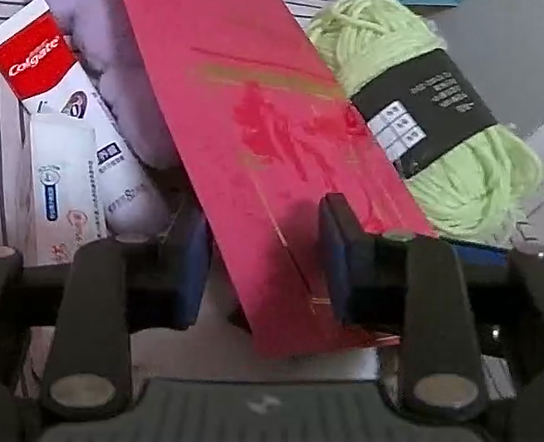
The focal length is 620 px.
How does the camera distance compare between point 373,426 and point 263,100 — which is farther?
point 263,100

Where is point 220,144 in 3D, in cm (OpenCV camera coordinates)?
(-1.4, -2.1, 16.9)

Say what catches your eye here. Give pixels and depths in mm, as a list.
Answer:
- stiff red-and-gold paper envelope (253, 135): 178 mm

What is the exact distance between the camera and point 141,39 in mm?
184

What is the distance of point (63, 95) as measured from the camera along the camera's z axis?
226mm

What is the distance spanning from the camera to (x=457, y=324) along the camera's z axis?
80 millimetres

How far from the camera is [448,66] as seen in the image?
24.4 cm

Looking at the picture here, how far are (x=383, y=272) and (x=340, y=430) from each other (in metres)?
0.058

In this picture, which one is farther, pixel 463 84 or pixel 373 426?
pixel 463 84

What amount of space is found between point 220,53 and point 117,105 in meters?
0.049

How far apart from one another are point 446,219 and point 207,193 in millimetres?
115

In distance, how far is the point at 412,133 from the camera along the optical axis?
0.761 ft

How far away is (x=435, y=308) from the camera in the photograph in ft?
0.280

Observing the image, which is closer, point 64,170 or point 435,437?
point 435,437

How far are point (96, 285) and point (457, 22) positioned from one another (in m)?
0.730

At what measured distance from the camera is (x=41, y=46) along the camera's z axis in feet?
0.762

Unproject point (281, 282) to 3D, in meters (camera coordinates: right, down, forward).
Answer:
(0.002, 0.015, 0.150)

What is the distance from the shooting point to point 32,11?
0.772 ft
